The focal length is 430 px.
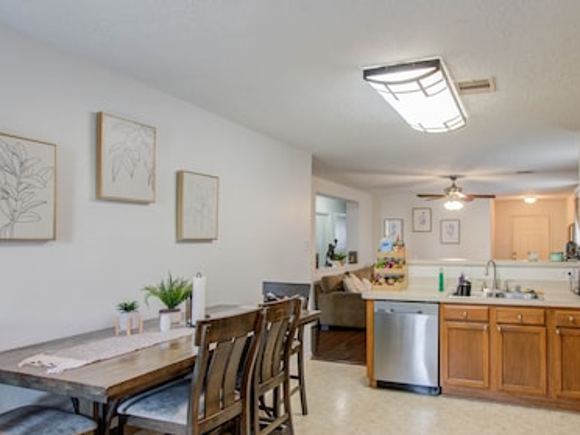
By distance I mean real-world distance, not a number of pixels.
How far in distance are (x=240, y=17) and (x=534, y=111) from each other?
8.00 ft

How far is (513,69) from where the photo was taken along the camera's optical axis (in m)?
2.47

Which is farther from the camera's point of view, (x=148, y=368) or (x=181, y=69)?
(x=181, y=69)

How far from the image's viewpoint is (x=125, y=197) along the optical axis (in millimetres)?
2836

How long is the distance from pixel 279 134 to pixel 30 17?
2285 millimetres

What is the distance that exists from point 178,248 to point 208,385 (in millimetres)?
1467

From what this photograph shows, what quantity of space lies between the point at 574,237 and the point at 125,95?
350 inches

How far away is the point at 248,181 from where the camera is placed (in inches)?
159

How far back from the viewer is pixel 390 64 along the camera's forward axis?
2465mm

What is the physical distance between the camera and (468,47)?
87.7 inches

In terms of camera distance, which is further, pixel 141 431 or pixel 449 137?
pixel 449 137

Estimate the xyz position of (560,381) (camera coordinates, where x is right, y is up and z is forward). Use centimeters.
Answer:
(214, -129, 310)

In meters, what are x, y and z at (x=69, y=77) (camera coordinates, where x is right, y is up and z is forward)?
(-1.19, 0.76, 2.60)

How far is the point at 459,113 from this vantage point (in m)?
2.99

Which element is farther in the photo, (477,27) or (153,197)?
(153,197)

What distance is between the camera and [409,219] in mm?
8938

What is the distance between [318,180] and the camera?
22.6 ft

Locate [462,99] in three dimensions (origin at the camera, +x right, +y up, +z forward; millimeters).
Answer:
(1256, 855, 3022)

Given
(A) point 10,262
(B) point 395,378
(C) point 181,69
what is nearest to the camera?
(A) point 10,262

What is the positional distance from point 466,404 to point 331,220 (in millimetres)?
5797

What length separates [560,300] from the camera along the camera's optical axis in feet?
10.7

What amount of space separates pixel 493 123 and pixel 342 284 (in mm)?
3882

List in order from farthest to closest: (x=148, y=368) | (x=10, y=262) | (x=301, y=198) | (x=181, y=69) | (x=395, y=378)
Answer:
(x=301, y=198) → (x=395, y=378) → (x=181, y=69) → (x=10, y=262) → (x=148, y=368)
